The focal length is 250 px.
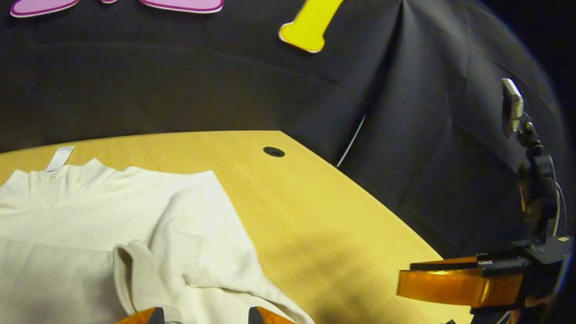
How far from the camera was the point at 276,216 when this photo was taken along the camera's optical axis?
36.1 centimetres

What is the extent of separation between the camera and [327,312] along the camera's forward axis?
23.4cm

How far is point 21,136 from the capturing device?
10.03 inches

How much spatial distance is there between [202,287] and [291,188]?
0.947 ft

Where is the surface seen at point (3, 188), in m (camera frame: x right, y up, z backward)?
(-0.411, -0.018, -0.176)

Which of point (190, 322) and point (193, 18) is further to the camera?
point (193, 18)

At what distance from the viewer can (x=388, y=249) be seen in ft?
1.43

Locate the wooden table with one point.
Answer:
[333,228]

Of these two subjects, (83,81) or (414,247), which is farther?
(414,247)

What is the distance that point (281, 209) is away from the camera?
0.38 metres

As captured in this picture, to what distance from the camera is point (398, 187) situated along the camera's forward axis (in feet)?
2.56

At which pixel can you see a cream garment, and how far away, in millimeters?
(41, 259), 137 millimeters

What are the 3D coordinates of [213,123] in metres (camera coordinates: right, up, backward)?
(-0.174, 0.107, -0.567)

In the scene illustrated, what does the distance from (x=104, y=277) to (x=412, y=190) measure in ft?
2.86

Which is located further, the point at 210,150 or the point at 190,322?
the point at 210,150

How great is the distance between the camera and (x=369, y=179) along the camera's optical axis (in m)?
0.77

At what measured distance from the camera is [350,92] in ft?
2.46

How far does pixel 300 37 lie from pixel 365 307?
60.4 centimetres

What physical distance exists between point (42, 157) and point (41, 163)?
0.109ft
